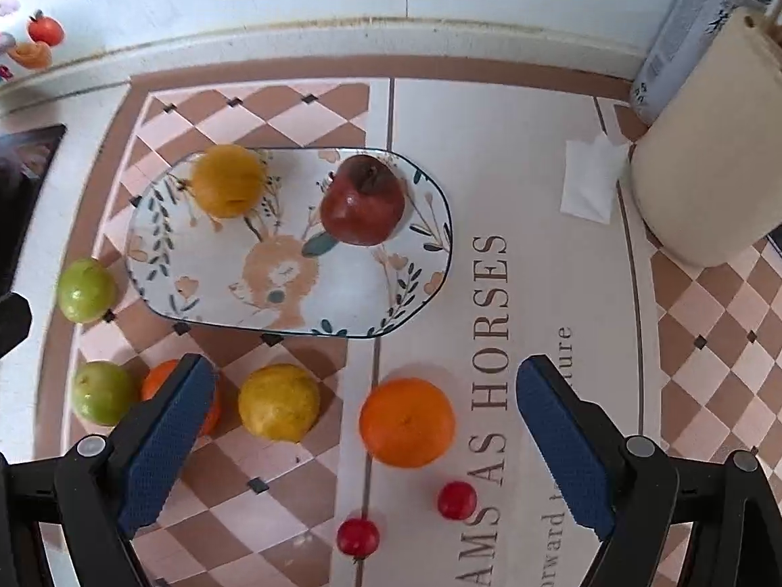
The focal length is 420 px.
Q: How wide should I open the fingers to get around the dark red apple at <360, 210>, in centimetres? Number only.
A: 5.8
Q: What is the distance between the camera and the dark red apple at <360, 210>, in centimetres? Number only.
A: 29.3
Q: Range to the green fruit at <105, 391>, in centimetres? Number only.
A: 26.3
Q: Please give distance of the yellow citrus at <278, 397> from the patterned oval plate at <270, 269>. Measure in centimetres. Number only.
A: 11.6
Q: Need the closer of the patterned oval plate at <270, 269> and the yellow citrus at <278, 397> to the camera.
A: yellow citrus
